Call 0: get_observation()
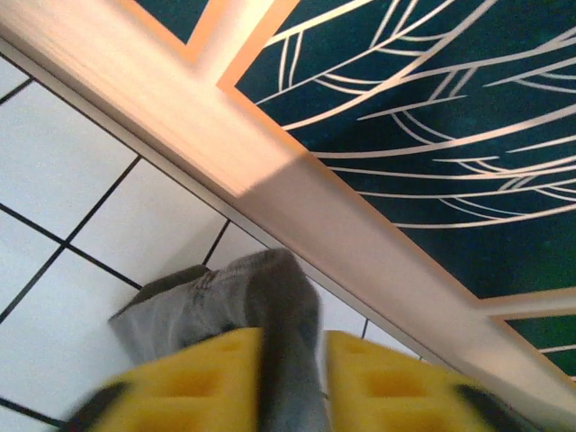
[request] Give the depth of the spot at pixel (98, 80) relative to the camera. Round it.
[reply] Approximately 0.29 meters.
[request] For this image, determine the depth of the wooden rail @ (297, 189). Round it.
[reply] 0.31 meters.
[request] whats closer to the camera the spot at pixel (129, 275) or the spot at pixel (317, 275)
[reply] The nearer one is the spot at pixel (129, 275).
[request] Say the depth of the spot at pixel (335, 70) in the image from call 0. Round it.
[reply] Its depth is about 0.22 meters.
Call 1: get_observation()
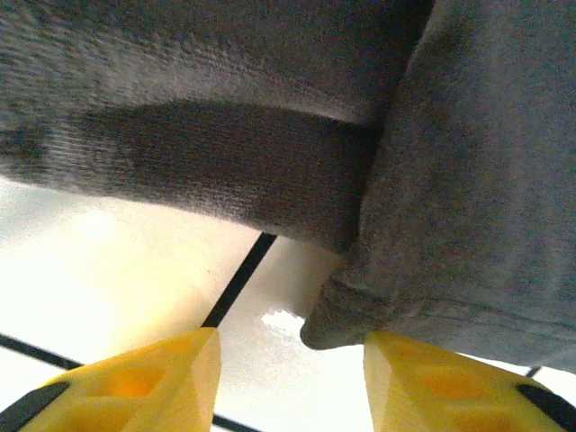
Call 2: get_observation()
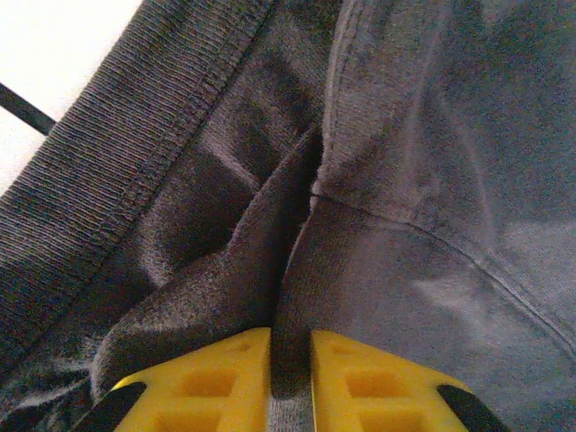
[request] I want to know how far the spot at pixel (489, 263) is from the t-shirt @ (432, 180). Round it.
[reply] I'd say 0.04 meters.
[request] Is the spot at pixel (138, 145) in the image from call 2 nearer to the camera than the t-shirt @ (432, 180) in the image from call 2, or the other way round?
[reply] Closer: the spot at pixel (138, 145) in the image from call 2
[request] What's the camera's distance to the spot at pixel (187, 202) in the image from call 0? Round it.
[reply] Somewhere near 0.33 meters.
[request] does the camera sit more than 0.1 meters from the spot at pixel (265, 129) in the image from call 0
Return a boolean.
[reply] true
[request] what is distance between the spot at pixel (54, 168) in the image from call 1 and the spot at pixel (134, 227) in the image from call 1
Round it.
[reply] About 0.02 meters.
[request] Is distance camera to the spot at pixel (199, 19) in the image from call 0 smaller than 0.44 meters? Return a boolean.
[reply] true
